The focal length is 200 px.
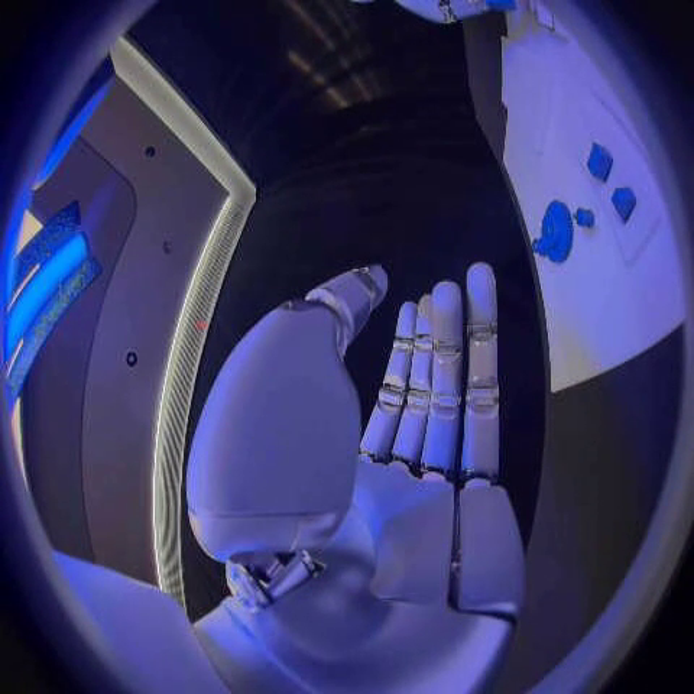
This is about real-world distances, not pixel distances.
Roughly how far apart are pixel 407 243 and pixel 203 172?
179.5 centimetres

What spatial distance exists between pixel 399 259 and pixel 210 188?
1722mm

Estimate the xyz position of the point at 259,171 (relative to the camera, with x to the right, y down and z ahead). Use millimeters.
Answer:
(-790, -1241, 1362)

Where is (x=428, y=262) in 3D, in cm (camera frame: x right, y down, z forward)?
(27.2, -23.1, 61.6)

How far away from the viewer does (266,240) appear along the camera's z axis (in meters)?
1.10

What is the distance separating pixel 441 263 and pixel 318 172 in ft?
3.10

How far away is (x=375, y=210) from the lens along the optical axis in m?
0.77

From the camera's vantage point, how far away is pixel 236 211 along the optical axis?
54.61 inches

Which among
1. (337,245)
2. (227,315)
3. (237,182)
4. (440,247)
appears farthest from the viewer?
(237,182)

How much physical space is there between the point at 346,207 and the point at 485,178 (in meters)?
0.64

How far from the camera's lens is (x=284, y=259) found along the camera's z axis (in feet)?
3.16

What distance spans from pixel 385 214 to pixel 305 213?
48.8 centimetres

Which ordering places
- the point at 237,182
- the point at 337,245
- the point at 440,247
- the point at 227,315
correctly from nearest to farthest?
1. the point at 440,247
2. the point at 337,245
3. the point at 227,315
4. the point at 237,182

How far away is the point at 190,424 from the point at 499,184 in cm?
200.0

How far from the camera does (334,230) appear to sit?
2.779 ft

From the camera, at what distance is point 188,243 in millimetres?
1108

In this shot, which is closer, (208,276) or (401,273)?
(401,273)

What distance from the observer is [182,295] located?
1.08m

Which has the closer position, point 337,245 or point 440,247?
point 440,247

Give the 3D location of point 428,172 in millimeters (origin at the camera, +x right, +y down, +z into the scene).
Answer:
(353, -617, 697)

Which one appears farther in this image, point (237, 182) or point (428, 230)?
point (237, 182)

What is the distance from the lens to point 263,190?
1.32 m

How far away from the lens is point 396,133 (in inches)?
33.33
